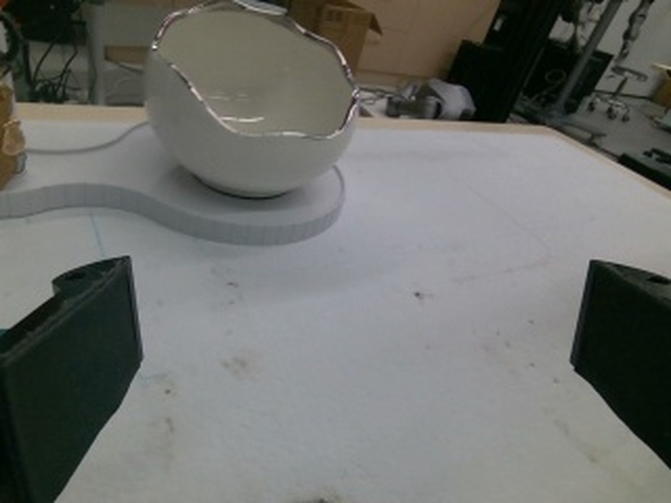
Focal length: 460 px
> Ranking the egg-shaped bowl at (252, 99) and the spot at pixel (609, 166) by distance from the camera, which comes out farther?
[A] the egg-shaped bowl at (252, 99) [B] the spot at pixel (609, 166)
[B] the spot at pixel (609, 166)
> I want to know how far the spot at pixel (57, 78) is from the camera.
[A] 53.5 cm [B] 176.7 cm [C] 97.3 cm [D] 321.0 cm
[B] 176.7 cm
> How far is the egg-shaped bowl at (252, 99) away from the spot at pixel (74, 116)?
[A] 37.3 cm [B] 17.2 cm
[B] 17.2 cm
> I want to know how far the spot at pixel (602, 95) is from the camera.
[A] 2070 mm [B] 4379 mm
[B] 4379 mm
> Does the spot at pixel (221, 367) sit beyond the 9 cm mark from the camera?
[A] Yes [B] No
[A] Yes
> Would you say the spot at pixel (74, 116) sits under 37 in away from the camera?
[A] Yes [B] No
[A] Yes
